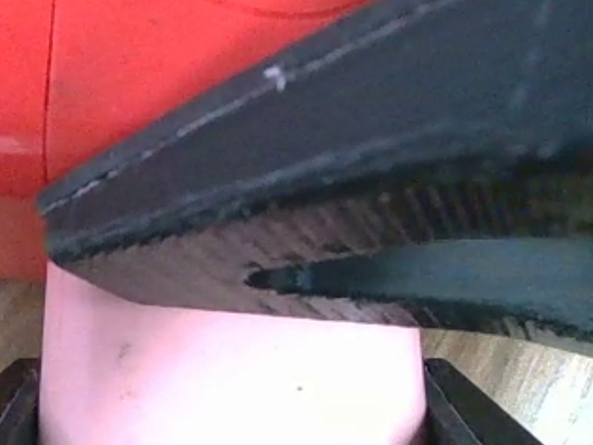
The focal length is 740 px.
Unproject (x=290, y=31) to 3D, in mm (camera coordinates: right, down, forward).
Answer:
(0, -16, 60)

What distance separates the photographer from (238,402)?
77 millimetres

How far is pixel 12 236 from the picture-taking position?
71 millimetres

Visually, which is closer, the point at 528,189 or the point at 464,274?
the point at 528,189

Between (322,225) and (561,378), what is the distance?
8.9 centimetres

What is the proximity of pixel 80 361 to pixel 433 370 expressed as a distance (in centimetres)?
3.9

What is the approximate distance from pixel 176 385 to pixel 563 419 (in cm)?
6.7

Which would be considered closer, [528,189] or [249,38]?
[528,189]

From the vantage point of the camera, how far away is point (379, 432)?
0.259ft

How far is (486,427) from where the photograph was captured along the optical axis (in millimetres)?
74

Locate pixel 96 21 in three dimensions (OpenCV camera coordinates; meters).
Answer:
(-0.015, -0.016, 0.055)

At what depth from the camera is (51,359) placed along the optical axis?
3.13 inches

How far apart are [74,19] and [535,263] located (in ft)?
0.130

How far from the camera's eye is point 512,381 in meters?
0.117

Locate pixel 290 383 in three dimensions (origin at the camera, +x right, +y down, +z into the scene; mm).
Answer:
(-1, 16, 78)

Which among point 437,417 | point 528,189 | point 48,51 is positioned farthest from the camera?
point 437,417

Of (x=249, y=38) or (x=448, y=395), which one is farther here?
(x=448, y=395)

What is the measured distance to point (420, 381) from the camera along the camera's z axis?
3.25 inches

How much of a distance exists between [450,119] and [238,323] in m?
0.050

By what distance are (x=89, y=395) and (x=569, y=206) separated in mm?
57

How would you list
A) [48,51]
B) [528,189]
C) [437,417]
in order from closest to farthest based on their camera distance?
1. [528,189]
2. [48,51]
3. [437,417]

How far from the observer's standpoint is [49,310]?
0.269ft

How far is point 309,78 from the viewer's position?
39 millimetres
